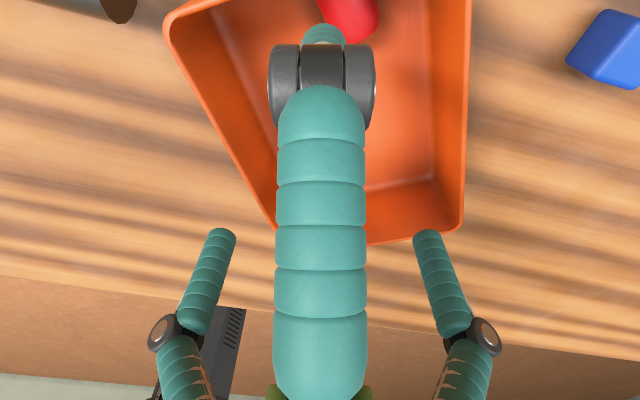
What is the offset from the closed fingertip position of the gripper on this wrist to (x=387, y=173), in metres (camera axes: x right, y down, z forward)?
(0.051, -0.017, 0.105)

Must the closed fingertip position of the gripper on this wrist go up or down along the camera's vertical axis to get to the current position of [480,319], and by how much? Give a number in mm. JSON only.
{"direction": "down", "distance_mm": 49}

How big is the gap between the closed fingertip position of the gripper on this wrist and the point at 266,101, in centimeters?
9.7

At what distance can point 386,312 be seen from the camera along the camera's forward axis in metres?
0.392

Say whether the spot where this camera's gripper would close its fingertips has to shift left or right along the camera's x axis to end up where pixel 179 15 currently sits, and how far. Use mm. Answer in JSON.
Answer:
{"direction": "left", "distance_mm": 56}

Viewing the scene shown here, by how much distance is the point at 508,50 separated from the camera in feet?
0.593

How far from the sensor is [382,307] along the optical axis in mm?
384

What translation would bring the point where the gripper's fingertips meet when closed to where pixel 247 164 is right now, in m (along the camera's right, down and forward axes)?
(-0.043, -0.016, 0.042)

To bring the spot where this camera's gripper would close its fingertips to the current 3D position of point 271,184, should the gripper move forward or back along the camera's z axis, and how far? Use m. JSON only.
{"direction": "forward", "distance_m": 0.075}

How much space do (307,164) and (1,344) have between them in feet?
12.661

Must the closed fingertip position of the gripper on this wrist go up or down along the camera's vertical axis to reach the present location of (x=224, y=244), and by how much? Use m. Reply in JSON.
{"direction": "down", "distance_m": 0.025}

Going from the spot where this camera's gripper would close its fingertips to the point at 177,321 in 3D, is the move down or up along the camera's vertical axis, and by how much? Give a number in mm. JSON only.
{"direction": "down", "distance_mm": 49}

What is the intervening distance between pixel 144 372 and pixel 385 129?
367.7 centimetres

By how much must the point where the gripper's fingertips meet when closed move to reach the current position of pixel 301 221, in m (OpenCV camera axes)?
(-0.004, 0.007, -0.092)

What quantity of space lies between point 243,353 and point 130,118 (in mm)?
2813

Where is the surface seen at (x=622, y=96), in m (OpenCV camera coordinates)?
(0.196, -0.067, 0.198)

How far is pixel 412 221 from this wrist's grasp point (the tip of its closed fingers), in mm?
103

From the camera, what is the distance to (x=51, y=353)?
8.767ft

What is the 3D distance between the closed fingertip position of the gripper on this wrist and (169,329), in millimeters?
79

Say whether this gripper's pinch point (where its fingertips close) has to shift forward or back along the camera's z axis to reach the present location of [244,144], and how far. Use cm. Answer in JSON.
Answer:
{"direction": "forward", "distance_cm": 4.3}
